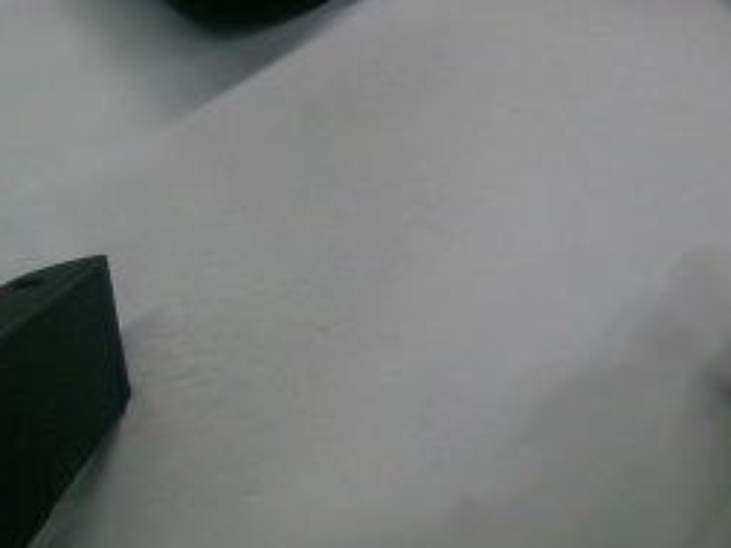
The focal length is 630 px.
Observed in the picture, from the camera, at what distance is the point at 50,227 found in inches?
4.28

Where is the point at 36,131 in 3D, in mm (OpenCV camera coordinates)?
(-60, -26, 117)

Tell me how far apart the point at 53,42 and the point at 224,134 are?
0.042 m

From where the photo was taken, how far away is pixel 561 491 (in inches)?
3.48

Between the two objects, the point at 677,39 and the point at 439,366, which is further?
the point at 677,39

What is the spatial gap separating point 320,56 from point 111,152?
0.043 meters

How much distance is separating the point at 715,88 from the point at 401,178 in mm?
66

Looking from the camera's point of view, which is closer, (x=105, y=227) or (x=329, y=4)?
(x=105, y=227)

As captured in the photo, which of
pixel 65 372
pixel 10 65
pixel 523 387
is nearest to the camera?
pixel 65 372

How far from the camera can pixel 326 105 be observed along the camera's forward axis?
119 millimetres

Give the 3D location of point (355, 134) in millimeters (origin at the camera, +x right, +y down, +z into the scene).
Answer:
(-2, -25, 116)

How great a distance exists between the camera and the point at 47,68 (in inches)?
4.88

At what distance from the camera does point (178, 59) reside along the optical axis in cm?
12.5

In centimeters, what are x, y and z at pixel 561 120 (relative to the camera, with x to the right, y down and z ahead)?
(3.7, -2.9, 11.8)

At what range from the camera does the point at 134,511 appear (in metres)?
0.088

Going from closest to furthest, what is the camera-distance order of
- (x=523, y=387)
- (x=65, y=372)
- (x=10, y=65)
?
(x=65, y=372) < (x=523, y=387) < (x=10, y=65)

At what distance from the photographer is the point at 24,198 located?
0.365 ft

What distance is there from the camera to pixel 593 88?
0.121 meters

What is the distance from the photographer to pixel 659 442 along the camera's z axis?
0.300ft

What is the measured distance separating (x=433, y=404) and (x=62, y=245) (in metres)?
0.067

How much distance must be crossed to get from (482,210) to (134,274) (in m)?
0.059

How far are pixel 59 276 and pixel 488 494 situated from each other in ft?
0.211
